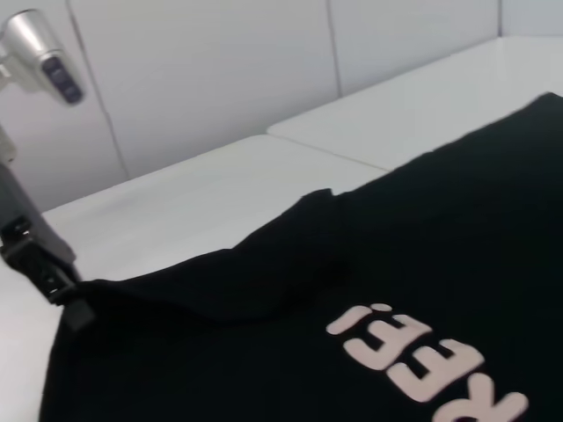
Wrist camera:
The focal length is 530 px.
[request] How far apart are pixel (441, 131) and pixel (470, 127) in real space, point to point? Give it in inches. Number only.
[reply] 1.4
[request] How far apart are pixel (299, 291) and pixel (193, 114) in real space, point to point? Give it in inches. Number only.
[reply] 18.6
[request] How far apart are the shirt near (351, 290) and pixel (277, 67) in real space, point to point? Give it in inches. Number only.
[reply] 21.1
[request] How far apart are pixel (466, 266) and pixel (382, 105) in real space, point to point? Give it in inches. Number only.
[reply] 18.7
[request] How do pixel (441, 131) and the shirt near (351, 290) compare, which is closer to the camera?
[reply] shirt near (351, 290)
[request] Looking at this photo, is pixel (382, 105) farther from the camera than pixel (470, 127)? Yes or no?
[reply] Yes
